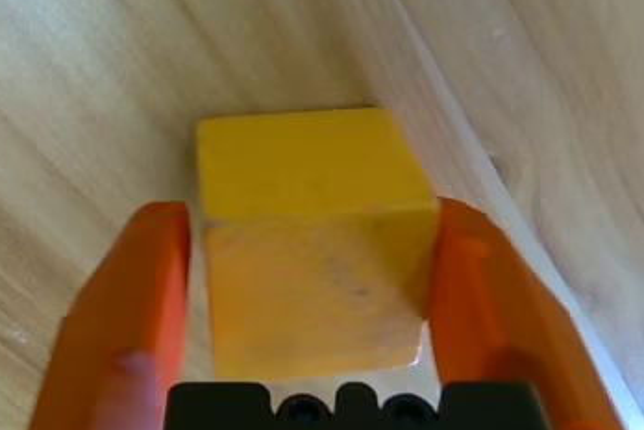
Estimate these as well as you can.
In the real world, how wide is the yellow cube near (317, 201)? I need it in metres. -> 0.039 m
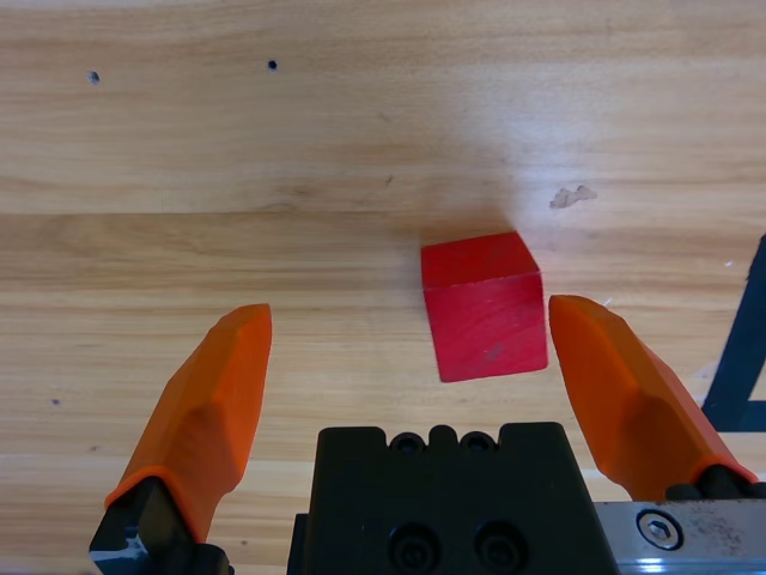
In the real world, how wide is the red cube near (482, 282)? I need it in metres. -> 0.038 m
